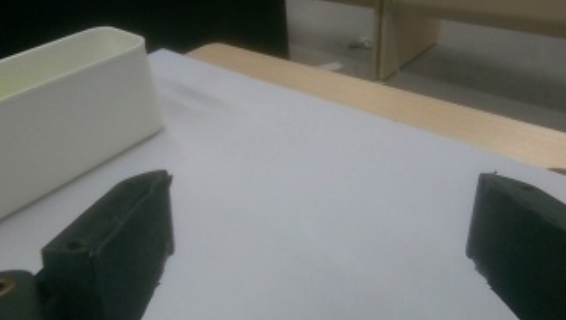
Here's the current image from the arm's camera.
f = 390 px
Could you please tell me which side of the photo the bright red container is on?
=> The container is on the left side, but it is off-white rather than bright red.
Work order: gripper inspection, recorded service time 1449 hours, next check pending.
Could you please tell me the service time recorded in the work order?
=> The recorded service time is 1449 hours.
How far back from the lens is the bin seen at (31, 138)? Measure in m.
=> 0.316 m
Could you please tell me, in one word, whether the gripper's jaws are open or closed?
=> Open
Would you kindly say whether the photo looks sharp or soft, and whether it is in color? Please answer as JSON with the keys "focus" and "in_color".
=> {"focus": "soft", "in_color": true}
